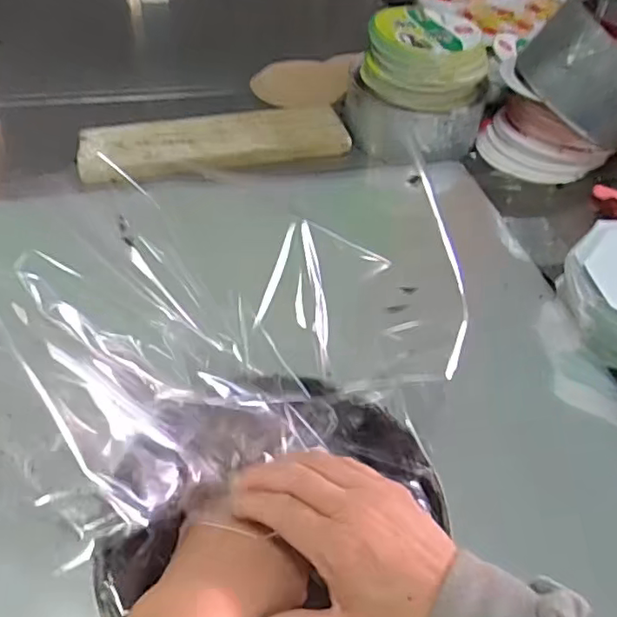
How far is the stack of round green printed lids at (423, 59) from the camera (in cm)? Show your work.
Endpoints: (359, 68), (488, 68)
Actual size ≈ 16.3 cm
Size in the image = 488 − 359 = 129 px
Focal length ≈ 590 px
Depth = focal length × actual size / size in the image = 590 × 16.3 / 129 = 74.6 cm
